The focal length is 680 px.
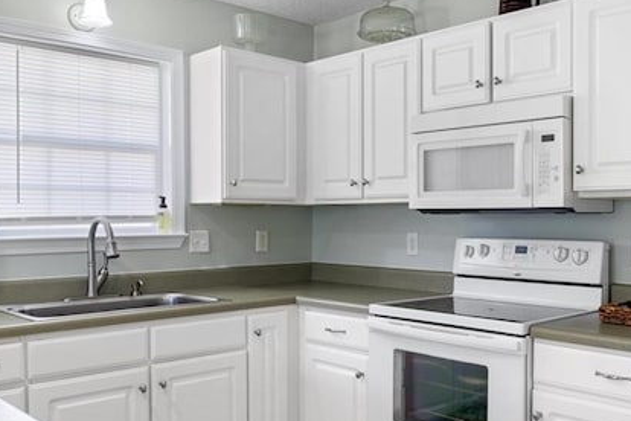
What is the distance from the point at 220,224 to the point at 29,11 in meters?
1.30

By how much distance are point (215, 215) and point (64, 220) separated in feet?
2.44

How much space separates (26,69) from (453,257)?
6.80 ft

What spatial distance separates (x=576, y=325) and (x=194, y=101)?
214 centimetres

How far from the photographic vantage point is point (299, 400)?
3136mm

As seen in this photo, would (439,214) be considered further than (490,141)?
Yes

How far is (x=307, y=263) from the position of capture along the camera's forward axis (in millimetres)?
4006

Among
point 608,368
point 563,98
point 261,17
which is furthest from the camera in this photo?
point 261,17

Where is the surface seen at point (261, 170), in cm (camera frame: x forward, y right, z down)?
(338, -26, -20)

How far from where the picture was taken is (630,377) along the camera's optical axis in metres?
1.97

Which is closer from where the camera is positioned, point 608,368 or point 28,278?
point 608,368

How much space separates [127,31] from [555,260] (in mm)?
2212

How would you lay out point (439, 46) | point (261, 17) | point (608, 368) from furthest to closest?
point (261, 17), point (439, 46), point (608, 368)

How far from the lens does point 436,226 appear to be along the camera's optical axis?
3.35 metres

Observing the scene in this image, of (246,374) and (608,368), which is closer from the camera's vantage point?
(608,368)

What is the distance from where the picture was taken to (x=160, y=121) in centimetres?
349

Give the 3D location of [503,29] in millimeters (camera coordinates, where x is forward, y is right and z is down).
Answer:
(2673, 748, -718)

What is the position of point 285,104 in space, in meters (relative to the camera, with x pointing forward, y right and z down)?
(3.49, -0.15, -0.53)

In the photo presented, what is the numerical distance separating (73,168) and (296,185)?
1.04m

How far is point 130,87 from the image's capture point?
11.1 ft

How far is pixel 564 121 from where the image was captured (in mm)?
2424

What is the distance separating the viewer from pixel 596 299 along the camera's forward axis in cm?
258

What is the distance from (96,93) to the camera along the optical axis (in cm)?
329
